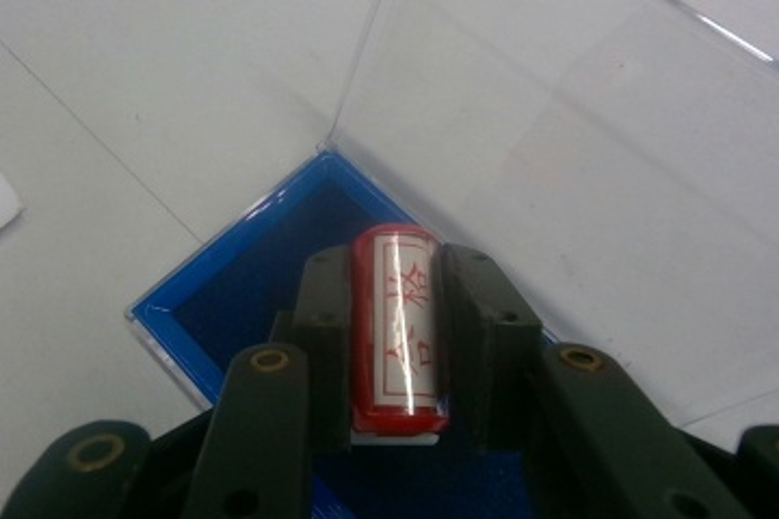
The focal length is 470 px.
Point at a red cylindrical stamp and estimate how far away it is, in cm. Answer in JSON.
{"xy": [397, 403], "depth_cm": 8.4}
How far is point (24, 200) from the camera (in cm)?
16.7
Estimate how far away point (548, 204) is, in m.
0.18
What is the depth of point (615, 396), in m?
0.06
